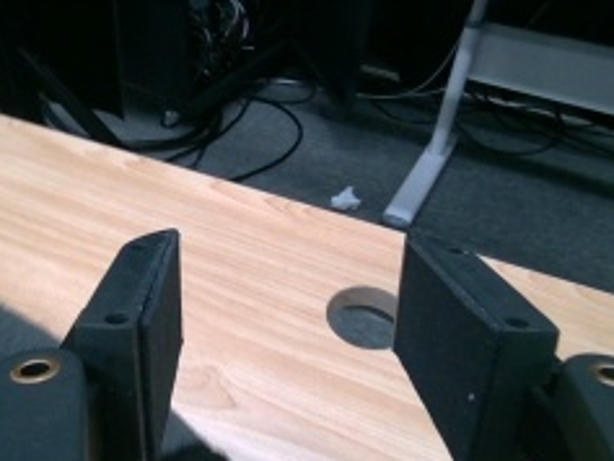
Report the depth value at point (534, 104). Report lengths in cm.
about 186.8cm

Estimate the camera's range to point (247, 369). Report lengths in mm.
about 300mm

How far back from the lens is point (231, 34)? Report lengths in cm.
about 172.9cm

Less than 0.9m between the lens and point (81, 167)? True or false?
true

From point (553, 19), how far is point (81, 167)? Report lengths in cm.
about 155.8cm

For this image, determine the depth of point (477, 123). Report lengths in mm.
about 1828mm

